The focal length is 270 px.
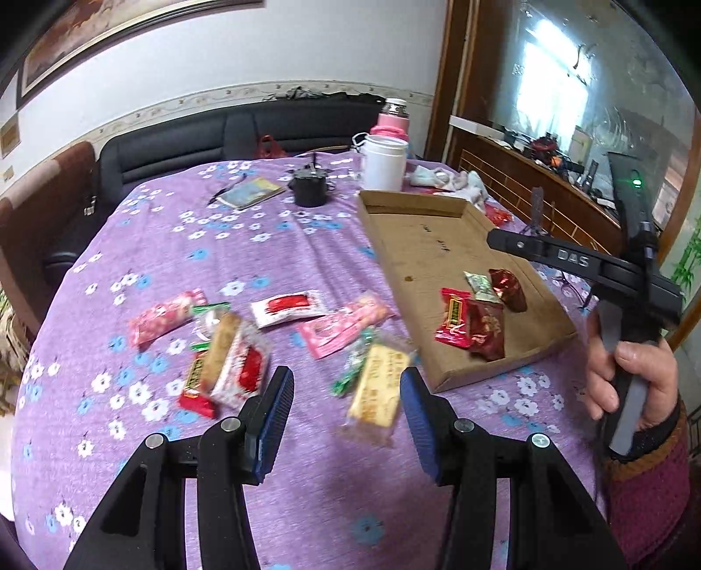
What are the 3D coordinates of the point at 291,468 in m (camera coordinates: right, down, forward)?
(-0.040, 0.119, 0.164)

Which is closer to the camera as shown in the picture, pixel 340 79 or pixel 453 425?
pixel 453 425

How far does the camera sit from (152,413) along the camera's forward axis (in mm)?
171

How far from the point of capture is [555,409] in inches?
7.92

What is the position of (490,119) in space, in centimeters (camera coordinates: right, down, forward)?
(84.3, -106.6, 113.5)

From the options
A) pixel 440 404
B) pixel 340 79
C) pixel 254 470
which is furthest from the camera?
pixel 340 79

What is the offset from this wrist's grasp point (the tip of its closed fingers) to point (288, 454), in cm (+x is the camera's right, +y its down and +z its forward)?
(-4.2, 7.6, 4.1)

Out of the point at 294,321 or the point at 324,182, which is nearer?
the point at 294,321

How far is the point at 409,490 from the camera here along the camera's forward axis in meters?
0.155

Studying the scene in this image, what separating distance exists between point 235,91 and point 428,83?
4.250 ft

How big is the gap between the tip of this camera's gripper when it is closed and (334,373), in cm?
9.8

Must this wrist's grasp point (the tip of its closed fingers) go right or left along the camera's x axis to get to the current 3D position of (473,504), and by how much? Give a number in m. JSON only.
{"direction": "right", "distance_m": 0.029}

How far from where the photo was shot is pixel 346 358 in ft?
0.774

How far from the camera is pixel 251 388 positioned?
0.190 meters

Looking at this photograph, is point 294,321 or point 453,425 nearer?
point 453,425

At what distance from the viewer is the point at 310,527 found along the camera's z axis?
133 millimetres

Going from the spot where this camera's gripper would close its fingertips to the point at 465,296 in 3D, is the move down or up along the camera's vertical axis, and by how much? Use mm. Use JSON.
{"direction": "up", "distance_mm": 42}

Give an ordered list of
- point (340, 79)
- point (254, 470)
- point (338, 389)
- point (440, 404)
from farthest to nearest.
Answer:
point (340, 79), point (338, 389), point (440, 404), point (254, 470)

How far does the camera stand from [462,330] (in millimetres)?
246

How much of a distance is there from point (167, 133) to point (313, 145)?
829mm

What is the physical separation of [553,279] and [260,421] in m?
0.488

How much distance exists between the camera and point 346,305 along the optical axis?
0.843 feet

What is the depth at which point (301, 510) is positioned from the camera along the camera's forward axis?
14.2 cm

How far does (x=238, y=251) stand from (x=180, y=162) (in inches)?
48.98

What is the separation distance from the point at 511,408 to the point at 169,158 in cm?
163.2

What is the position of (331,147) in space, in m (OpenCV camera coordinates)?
(-0.079, -0.825, 1.266)

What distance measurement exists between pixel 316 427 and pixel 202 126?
151.7 centimetres
